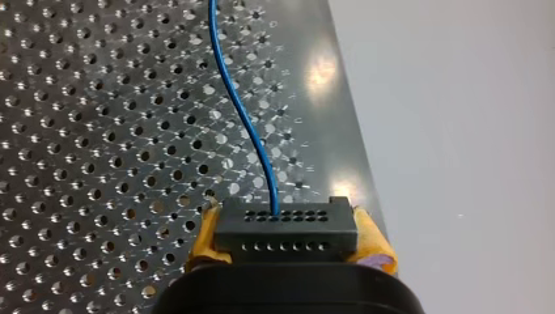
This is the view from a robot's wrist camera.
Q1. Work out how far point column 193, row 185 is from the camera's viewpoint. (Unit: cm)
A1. Approximately 30.3 centimeters

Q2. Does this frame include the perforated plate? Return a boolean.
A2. True

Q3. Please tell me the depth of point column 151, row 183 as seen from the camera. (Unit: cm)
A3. Approximately 30.1 centimeters

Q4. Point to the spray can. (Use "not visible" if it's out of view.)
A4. not visible

